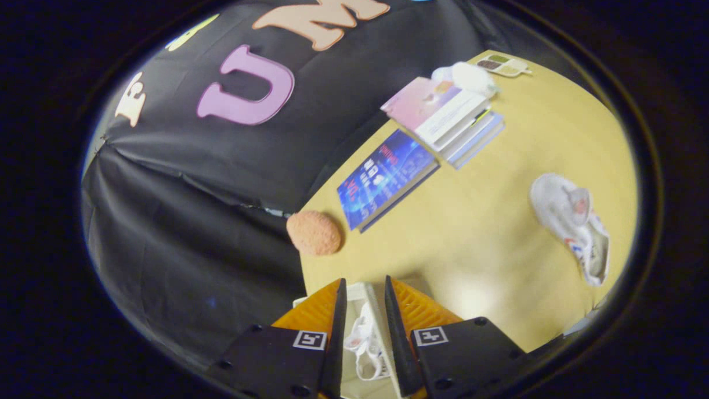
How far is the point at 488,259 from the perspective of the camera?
24.5cm

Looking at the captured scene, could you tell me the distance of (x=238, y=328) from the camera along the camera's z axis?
1.280 feet

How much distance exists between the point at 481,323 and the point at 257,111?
2.335ft

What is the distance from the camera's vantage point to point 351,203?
488 millimetres

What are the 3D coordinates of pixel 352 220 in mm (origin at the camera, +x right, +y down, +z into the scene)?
(-5, 60, 459)

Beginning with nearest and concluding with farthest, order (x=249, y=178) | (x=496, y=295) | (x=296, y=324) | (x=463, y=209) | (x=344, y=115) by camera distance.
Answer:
(x=296, y=324) < (x=496, y=295) < (x=463, y=209) < (x=344, y=115) < (x=249, y=178)

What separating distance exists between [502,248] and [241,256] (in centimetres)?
78.0

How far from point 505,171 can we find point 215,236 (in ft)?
2.96

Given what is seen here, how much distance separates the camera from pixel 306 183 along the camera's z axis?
805mm

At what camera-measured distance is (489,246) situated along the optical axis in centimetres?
25.2

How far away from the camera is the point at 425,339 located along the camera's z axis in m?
0.06

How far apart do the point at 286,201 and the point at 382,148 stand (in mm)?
559

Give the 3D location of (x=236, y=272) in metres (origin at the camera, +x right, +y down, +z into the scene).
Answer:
(-0.430, 0.290, 0.543)

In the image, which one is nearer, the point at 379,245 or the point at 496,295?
the point at 496,295

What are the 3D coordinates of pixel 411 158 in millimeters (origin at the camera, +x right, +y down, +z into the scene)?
(124, -106, 402)

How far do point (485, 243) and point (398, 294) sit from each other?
244 mm

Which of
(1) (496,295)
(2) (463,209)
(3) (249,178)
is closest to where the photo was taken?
(1) (496,295)

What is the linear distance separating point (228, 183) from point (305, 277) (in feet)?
1.77

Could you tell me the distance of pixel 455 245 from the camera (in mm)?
300

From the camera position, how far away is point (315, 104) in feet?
1.79

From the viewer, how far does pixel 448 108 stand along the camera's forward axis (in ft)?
1.00

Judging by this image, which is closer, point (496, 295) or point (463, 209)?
point (496, 295)

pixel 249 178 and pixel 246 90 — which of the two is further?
pixel 249 178
